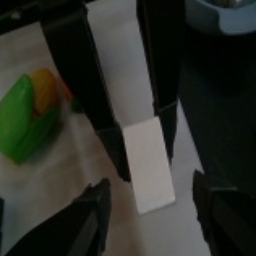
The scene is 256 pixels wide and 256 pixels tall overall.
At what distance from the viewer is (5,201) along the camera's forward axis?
23.2 cm

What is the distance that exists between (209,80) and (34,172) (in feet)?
0.62

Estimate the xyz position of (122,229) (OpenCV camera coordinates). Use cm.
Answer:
(-0.5, 6.7, 21.9)

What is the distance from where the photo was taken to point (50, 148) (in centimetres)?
24.8

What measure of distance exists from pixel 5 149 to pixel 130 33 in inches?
6.27

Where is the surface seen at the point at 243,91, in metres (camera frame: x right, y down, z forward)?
(0.121, -0.029, 0.263)

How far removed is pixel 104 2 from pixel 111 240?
0.672 feet

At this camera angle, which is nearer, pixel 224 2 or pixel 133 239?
pixel 133 239

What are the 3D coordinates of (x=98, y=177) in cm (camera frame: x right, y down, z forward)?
(-2.8, 3.5, 23.6)

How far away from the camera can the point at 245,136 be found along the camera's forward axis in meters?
0.25

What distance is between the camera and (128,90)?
267 millimetres

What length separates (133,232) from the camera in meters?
0.22

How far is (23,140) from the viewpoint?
8.71 inches

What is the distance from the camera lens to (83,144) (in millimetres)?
248

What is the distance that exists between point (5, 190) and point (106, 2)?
0.624 ft

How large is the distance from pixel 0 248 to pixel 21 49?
0.521 ft

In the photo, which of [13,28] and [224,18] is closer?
[224,18]

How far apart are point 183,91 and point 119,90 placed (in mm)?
67

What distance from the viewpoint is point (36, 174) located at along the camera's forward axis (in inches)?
9.43

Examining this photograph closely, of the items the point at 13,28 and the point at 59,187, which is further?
the point at 13,28

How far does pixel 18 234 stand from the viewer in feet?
0.73
